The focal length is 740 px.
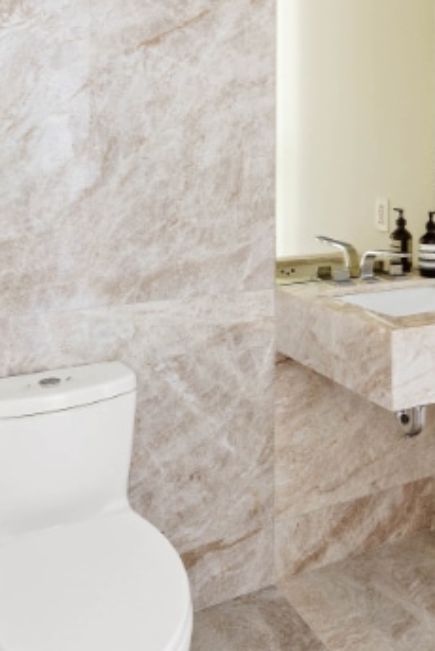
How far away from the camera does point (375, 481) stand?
2309 mm

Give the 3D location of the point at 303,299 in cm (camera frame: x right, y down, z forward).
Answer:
(23, -7, 193)

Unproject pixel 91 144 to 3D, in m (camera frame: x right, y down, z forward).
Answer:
(-0.30, -0.43, 1.73)

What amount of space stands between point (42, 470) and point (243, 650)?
0.71 m

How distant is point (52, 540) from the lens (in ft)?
5.29

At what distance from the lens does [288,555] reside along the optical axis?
7.24ft

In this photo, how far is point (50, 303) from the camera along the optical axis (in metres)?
1.77

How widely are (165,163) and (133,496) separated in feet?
2.72

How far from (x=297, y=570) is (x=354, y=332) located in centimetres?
83

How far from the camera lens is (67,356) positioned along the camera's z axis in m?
1.81

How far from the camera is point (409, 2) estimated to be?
6.88 ft

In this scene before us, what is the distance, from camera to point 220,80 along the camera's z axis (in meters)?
1.83

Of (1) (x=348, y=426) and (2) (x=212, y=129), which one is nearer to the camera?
(2) (x=212, y=129)

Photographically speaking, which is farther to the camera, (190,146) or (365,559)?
(365,559)

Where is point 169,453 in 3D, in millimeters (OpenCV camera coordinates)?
(-117, 307, 1973)

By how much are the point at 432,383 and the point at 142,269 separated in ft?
2.42

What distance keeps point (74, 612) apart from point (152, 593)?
14 centimetres

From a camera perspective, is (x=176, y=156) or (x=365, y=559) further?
(x=365, y=559)

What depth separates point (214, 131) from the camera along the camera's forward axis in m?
1.85

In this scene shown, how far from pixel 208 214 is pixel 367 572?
1.13 meters

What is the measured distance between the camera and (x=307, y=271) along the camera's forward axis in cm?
212
